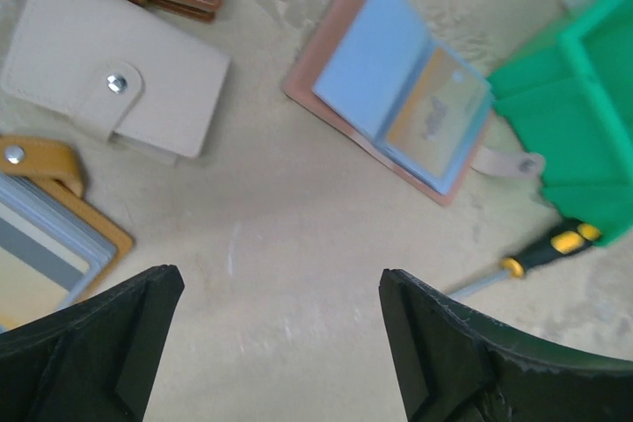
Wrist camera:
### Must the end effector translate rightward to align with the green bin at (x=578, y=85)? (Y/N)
Y

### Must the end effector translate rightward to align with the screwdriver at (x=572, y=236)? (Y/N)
Y

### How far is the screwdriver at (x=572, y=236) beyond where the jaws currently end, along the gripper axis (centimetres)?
11.3

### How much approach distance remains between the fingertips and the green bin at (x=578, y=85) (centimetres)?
14.4

